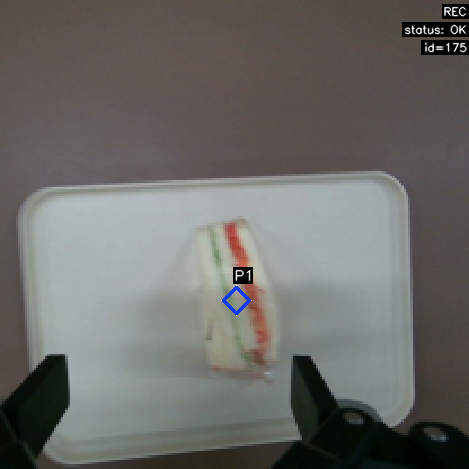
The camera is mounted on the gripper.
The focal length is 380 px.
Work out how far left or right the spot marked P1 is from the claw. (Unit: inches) Right by 1.4 in
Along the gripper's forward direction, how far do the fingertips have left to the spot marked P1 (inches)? 6.0 in
